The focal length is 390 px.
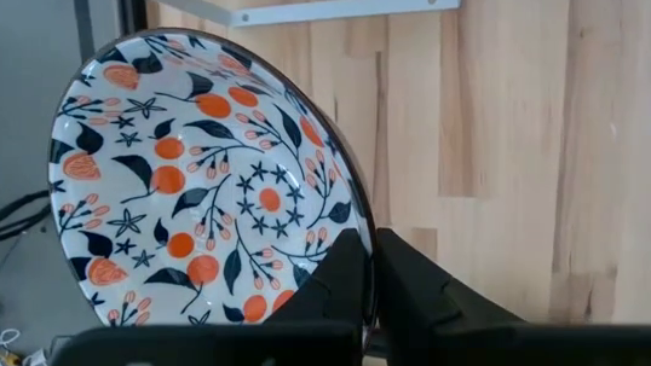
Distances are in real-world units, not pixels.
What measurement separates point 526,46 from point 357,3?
0.14 metres

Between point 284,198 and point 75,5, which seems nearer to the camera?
point 284,198

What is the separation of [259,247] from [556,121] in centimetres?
26.0

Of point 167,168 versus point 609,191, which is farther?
point 609,191

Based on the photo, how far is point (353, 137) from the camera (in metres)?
0.35

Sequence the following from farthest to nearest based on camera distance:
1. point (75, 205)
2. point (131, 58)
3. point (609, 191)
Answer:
1. point (609, 191)
2. point (75, 205)
3. point (131, 58)

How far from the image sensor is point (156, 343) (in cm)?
3.5

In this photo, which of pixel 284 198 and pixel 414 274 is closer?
pixel 414 274

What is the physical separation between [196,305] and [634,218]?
0.32 meters

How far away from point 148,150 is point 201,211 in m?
0.03

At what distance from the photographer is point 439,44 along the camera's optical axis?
318 mm

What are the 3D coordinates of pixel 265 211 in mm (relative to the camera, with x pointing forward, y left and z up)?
(160, 24, -12)

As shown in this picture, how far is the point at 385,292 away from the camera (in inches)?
3.39

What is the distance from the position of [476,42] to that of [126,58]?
0.891 ft

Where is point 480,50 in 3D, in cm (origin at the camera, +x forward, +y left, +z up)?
(30.9, -12.4, 10.7)

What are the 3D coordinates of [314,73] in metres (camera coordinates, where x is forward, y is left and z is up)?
(0.356, 0.010, 0.100)

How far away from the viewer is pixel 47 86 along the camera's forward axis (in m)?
1.58

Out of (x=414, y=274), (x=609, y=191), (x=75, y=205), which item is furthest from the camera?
(x=609, y=191)

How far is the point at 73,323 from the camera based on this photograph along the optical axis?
1.75m

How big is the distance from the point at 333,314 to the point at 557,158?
12.02 inches

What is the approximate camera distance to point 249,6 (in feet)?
1.20

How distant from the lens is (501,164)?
31.7 cm

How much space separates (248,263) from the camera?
16.3 cm
